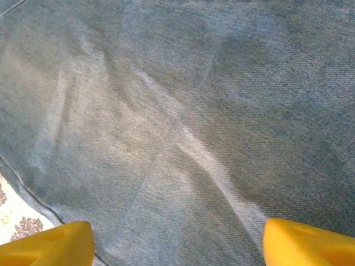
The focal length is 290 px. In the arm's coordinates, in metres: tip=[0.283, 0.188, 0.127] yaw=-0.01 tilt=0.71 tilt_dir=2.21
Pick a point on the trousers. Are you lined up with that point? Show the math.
Trousers: at (194, 97)
Going straight down, the gripper lands at: (253, 192)
Offset right in the image: about -0.040 m
Offset up in the image: about 0.070 m
Image right, in the arm's axes = (cos(yaw), sin(yaw)) = (cos(-0.01), sin(-0.01)) = (1.000, -0.010)
Image up, in the arm's axes = (-sin(yaw), cos(yaw)) = (0.010, 1.000)
Move = offset right * image right + offset up * image up = -0.040 * (1.000, -0.010) + 0.070 * (0.010, 1.000) = (-0.039, 0.070) m
Goal = tip + move = (0.283, 0.188) + (-0.039, 0.070) = (0.244, 0.258) m
Distance to move = sqrt((-0.039)^2 + 0.070^2) = 0.080 m
Lined up (within 0.02 m)? 0.080 >= 0.02, so no
